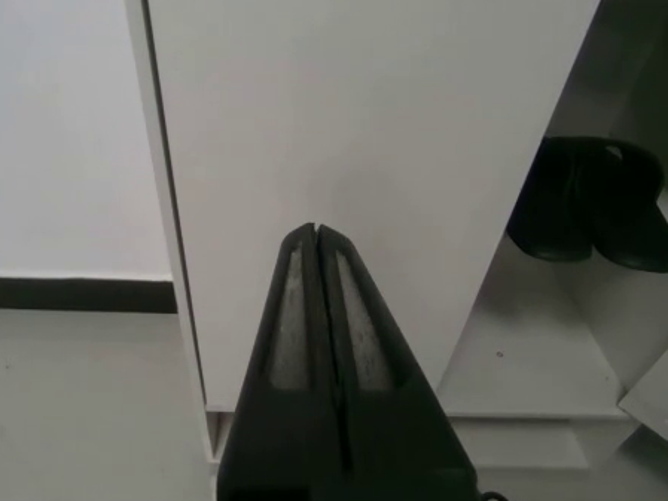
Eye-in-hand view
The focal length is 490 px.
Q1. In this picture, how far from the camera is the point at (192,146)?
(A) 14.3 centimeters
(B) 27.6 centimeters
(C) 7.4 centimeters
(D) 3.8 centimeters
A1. B

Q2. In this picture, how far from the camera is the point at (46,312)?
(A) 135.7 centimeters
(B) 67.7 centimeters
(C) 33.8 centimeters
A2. B

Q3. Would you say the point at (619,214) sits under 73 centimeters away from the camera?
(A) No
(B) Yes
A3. B

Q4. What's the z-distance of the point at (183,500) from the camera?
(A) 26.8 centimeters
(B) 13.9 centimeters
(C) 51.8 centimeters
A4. C

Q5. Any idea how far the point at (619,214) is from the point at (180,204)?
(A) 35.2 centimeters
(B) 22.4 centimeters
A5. A

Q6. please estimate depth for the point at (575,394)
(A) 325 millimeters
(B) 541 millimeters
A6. B

